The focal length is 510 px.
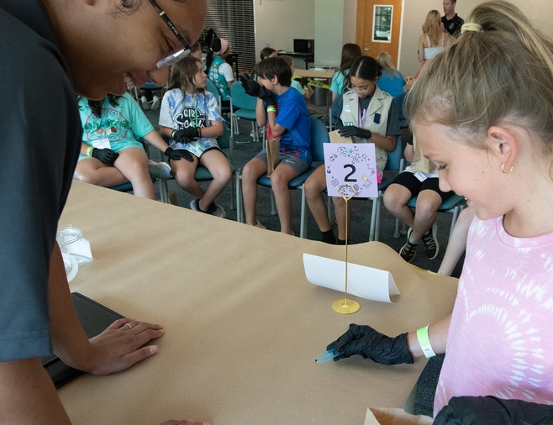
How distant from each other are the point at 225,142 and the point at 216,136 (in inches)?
20.7

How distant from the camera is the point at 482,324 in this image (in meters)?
0.86

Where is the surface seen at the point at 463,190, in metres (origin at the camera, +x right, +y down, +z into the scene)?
(0.29, -0.03, 0.83)

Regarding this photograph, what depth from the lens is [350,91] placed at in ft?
11.6

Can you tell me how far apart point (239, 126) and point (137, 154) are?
3837 millimetres

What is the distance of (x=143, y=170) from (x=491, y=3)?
2.58 meters

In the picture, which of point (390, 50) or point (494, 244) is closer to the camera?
point (494, 244)

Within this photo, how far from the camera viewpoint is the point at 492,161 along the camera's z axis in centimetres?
79

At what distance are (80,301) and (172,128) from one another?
2659mm

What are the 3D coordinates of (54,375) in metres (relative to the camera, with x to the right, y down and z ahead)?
(-0.40, 0.30, 0.88)

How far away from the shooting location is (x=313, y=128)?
3.34m

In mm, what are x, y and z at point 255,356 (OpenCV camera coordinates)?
(-41, 281, 983)

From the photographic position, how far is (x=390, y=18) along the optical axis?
10993 mm

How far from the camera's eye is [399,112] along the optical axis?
3.41 metres

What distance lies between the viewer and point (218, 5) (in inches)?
484

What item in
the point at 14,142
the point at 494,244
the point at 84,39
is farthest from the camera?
the point at 494,244

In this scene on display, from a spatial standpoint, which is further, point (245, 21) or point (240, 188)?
point (245, 21)

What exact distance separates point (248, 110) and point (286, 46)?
705 centimetres

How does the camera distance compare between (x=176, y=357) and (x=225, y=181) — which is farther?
(x=225, y=181)

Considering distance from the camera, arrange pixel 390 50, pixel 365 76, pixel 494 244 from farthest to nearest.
pixel 390 50
pixel 365 76
pixel 494 244

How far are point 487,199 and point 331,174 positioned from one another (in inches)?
21.6

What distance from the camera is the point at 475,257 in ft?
3.01

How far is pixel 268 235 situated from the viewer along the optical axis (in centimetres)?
152
